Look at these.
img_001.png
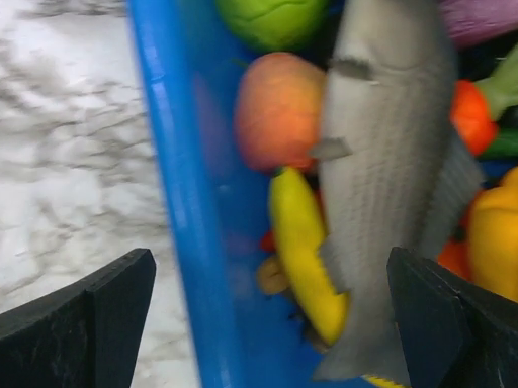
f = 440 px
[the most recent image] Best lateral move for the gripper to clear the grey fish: left.
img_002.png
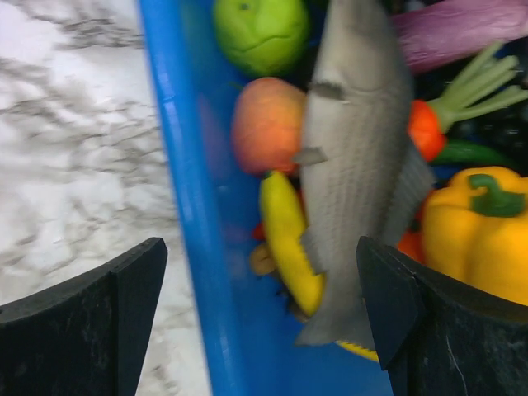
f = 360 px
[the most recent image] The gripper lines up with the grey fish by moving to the right.
